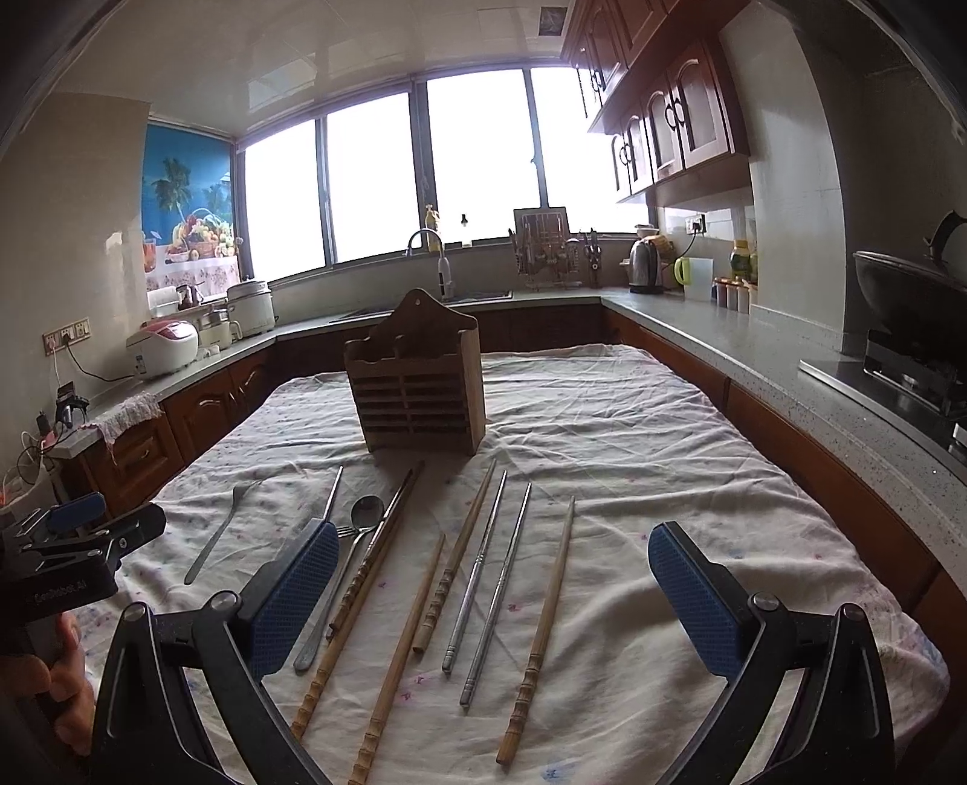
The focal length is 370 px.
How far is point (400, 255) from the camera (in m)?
2.002
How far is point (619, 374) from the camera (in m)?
0.620
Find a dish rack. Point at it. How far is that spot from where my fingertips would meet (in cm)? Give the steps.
Where the fingertips would meet: at (494, 516), depth ≈ 12.9 cm
Dish rack: at (414, 374), depth ≈ 39.6 cm
Forward = object depth - fingertip depth = 39.6 - 12.9 = 26.7 cm
Right of the fingertips ≈ -8.4 cm
Down from the fingertips ≈ -7.9 cm
Total distance = √(forward² + right² + down²) = √(26.7² + (-8.4)² + (-7.9)²) = 29.1 cm
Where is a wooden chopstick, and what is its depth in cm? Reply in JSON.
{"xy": [421, 642], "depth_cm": 19.4}
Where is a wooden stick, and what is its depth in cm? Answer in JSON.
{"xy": [555, 581], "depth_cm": 23.5}
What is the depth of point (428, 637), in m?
0.199
